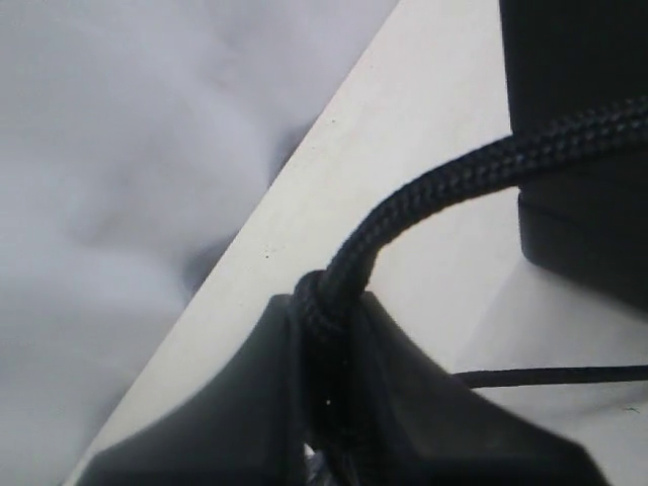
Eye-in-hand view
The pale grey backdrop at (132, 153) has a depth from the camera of 369 millimetres.
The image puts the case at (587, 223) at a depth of 237 millimetres.
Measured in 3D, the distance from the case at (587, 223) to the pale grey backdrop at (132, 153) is 300 millimetres.
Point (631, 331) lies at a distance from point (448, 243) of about 122 millimetres.
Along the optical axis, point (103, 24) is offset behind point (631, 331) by 47 millimetres.
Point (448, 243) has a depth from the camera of 358 millimetres.
